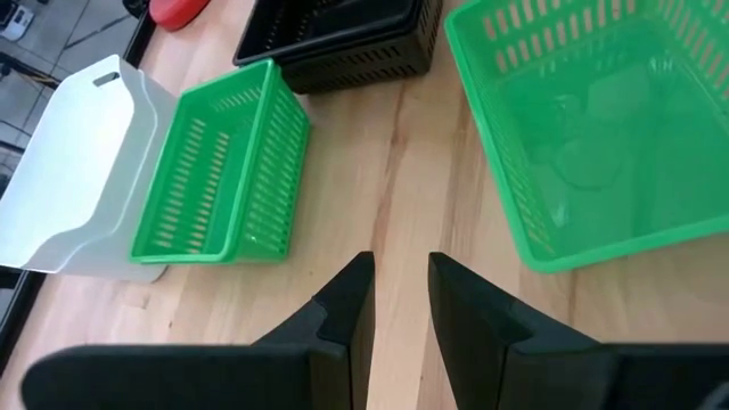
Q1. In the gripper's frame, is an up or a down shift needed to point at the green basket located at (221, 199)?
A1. down

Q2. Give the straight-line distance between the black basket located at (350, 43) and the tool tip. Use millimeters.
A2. 200

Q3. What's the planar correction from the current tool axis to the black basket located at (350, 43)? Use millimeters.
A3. 23 to the left, then 76 up

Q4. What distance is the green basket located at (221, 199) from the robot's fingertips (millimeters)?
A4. 273

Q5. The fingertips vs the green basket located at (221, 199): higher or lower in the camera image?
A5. lower

